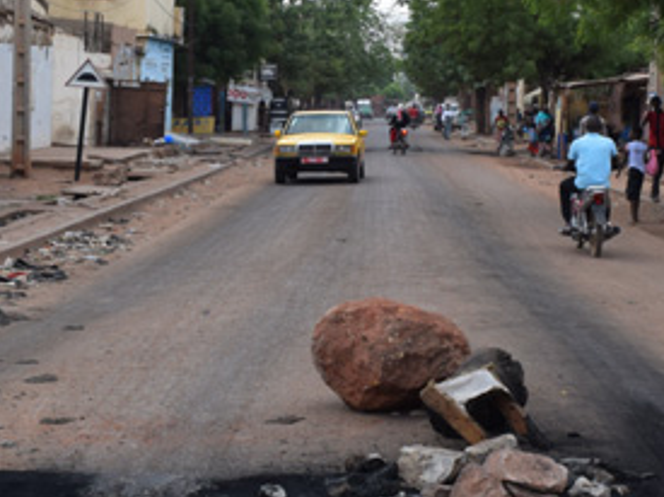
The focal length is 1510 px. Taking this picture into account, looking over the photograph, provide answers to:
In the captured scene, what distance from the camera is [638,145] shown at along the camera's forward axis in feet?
76.7

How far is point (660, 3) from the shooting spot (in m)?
24.0

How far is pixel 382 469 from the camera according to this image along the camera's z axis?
278 inches

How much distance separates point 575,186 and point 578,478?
12.4 metres

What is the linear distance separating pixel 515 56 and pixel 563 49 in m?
1.99

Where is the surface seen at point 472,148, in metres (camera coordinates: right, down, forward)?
(5.67, -4.05, 60.78)

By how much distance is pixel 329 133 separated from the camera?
3380 cm

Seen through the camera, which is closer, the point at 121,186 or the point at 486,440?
the point at 486,440

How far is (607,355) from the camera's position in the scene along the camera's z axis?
1066 cm

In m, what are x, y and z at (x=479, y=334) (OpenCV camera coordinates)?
(1.13, 0.66, 11.49)

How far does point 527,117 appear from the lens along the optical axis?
196 ft

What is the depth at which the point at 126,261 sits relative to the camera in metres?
17.6

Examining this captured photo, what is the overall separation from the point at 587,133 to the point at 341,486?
1271 cm

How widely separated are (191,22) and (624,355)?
47.2 metres

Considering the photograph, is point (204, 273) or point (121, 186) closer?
point (204, 273)

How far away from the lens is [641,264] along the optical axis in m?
17.9

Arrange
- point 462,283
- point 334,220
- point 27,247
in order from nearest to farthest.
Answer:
point 462,283
point 27,247
point 334,220

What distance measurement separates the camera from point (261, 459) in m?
7.40

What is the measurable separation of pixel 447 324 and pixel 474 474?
2178 millimetres

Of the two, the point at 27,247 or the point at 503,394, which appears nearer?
the point at 503,394

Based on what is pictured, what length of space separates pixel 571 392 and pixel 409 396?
1319 millimetres

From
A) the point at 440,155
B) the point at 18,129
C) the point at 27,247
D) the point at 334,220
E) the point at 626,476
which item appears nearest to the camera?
the point at 626,476

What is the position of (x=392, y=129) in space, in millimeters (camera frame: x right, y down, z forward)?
(2142, -4219, 53274)
